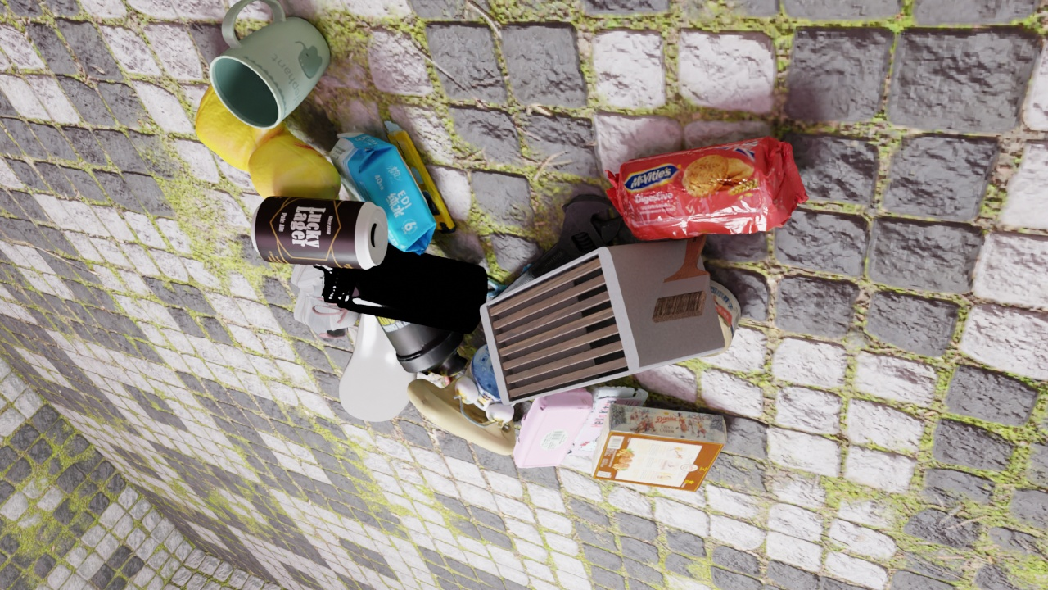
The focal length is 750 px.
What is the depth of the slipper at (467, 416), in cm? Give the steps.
Edges: (415, 379), (511, 454)
Actual size parallel to the image plane ~ 17.4 cm
Apparent size = sqrt((511 - 415)**2 + (454 - 379)**2) = 122 px
Distance from the camera = focal length * actual size / apparent size = 750 * 17.4 / 122 = 107.0 cm
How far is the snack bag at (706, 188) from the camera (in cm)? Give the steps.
Edges: (614, 206), (800, 176)
Actual size parallel to the image plane ~ 16.6 cm
Apparent size = sqrt((800 - 614)**2 + (206 - 176)**2) = 188 px
Distance from the camera = focal length * actual size / apparent size = 750 * 16.6 / 188 = 66.2 cm
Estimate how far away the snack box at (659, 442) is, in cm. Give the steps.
Edges: (601, 434), (721, 449)
Actual size parallel to the image plane ~ 15.8 cm
Apparent size = sqrt((721 - 601)**2 + (449 - 434)**2) = 121 px
Distance from the camera = focal length * actual size / apparent size = 750 * 15.8 / 121 = 97.9 cm
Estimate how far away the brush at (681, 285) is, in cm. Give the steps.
Edges: (700, 236), (676, 319)
Actual size parallel to the image plane ~ 7.8 cm
Apparent size = sqrt((700 - 676)**2 + (319 - 236)**2) = 86 px
Distance from the camera = focal length * actual size / apparent size = 750 * 7.8 / 86 = 68.0 cm
